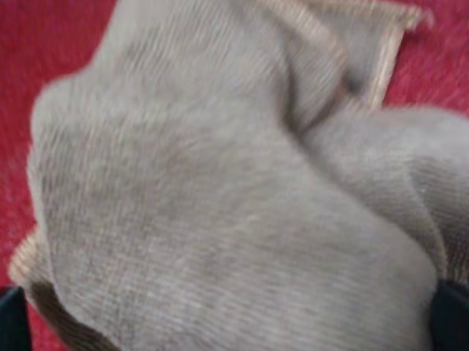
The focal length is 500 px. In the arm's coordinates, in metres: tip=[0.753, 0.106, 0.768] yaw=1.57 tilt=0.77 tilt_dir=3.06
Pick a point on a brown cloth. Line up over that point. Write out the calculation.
Brown cloth: at (250, 230)
Spot straight below the gripper: (222, 316)
Gap right in the image ≈ 0.006 m
Gap up in the image ≈ 0.019 m
Image right, in the arm's axes = (cos(yaw), sin(yaw)) = (cos(1.57), sin(1.57)) = (0.001, 1.000)
Image up, in the arm's axes = (-sin(yaw), cos(yaw)) = (-1.000, 0.001)
Move = gap right × image right + gap up × image up = 0.006 × (0.001, 1.000) + 0.019 × (-1.000, 0.001) = (-0.019, 0.006) m
Goal = tip + move = (0.753, 0.106) + (-0.019, 0.006) = (0.734, 0.112) m
Length of the move = √((-0.019)² + 0.006²) = 0.01992 m
Lined up to begin with (within 0.02 m)? 0.01992 < 0.02, so yes
